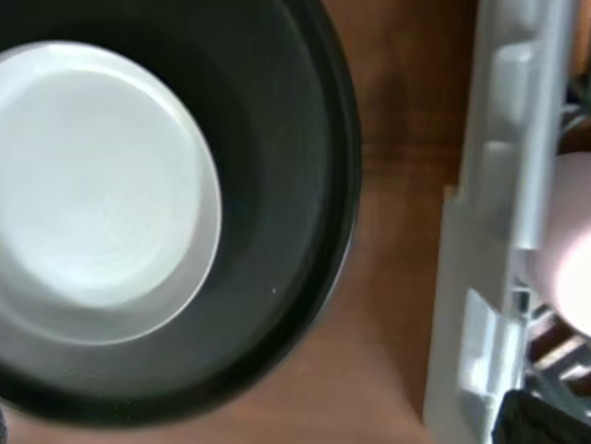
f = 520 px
[request] What's the depth of point (190, 26) in this frame?
a) 29.8cm
b) 11.9cm
c) 7.5cm
d) 18.8cm
[reply] a
[request] What's the depth of point (453, 203) in this frame?
a) 29.4cm
b) 19.4cm
[reply] a
[request] What's the depth of point (514, 122) in this frame?
a) 69.8cm
b) 22.3cm
c) 47.7cm
d) 32.6cm
[reply] b
[request] What's the depth of point (493, 386) in this frame?
a) 23.7cm
b) 12.8cm
c) 43.9cm
[reply] a
[request] What's the depth of point (203, 179) in this frame?
a) 31.8cm
b) 59.2cm
[reply] a
[request] What's the depth of point (317, 341) in this frame?
a) 22.1cm
b) 34.1cm
[reply] b
